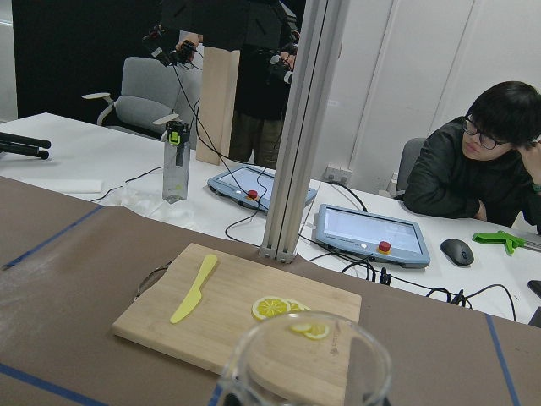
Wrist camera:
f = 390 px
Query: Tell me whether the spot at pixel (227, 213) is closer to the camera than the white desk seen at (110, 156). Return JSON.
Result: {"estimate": true}
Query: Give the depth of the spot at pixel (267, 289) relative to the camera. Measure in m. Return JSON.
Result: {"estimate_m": 0.66}
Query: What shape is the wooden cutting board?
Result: rectangular
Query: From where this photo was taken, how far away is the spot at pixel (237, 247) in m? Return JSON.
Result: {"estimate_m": 0.77}
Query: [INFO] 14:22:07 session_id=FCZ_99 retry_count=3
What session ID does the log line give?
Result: The session ID is FCZ_99.
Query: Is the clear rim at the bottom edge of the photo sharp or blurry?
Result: somewhat blurry
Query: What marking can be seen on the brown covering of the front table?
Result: strips of blue tape
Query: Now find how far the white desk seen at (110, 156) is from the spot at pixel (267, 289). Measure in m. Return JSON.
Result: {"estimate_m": 0.93}
